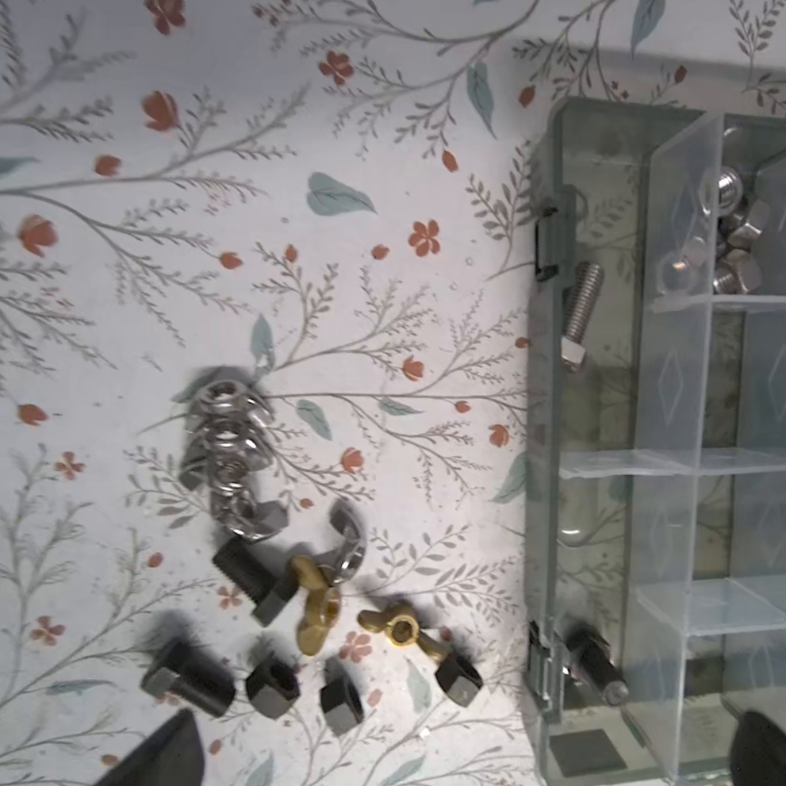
The alignment correction needed for the silver bolt at (578, 317) in the gripper's frame is 2.4 in right and 0.7 in up.
The forward distance from the fingertips along the approach axis to the black bolt at (598, 664) is 5.6 in.
With the gripper as reference, the black bolt at (598, 664) sits to the right.
